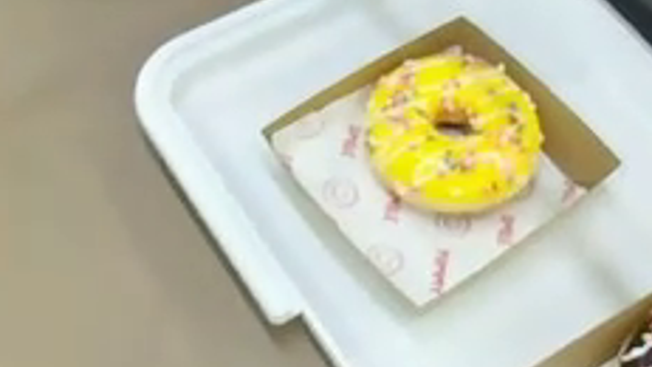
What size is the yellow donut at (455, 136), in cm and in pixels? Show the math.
Actual span ≈ 9.1 cm
Edge pixels: (368, 131), (540, 131)
Span in pixels = 540 − 368 = 172 px
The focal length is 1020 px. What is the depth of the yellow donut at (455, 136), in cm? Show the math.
Distance = focal length × actual span ÷ span in pixels = 1020 × 9.1 ÷ 172 = 54.0 cm
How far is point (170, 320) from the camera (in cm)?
49.8
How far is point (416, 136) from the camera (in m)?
0.52
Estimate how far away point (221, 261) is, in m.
0.52
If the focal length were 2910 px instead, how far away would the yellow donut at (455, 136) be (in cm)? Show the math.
Distance = focal length × actual span ÷ span in pixels = 2910 × 9.1 ÷ 172 = 154.0 cm
